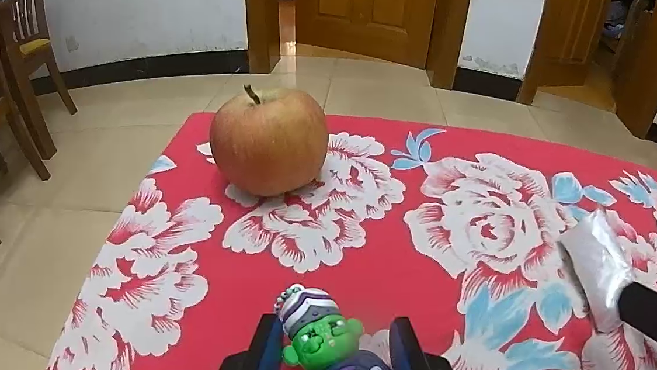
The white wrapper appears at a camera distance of 0.164 m.
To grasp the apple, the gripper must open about 0.069 m.
